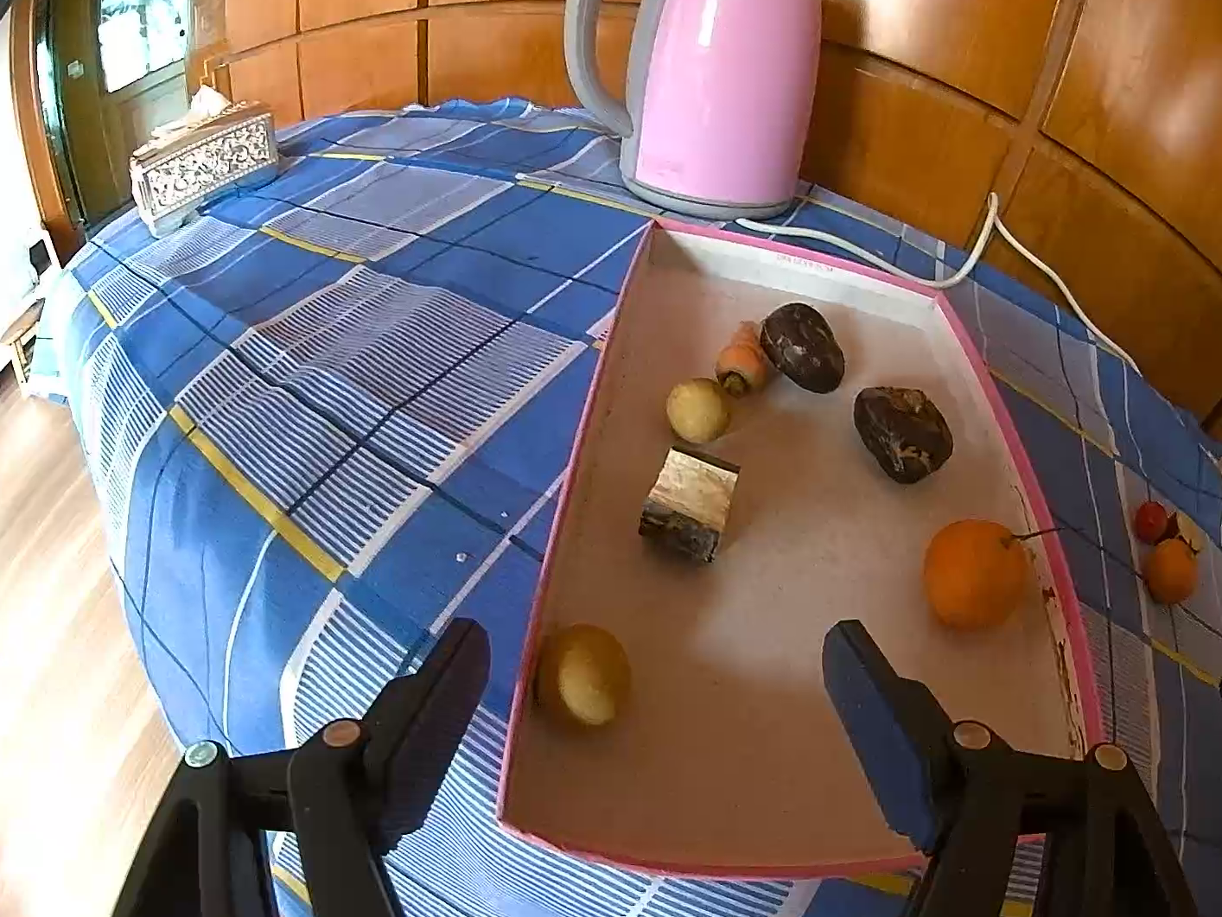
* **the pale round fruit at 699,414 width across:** 0.022 m
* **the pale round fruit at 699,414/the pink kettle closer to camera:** the pale round fruit
